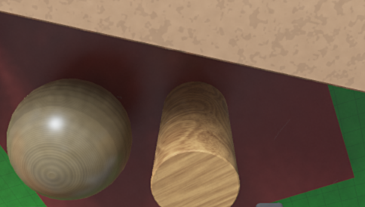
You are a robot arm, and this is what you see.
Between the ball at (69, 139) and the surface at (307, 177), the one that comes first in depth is the ball at (69, 139).
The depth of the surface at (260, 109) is 9 inches.
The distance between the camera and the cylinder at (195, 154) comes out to 6 inches.
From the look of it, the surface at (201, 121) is 7 inches from the camera.
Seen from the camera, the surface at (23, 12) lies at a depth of 5 inches.
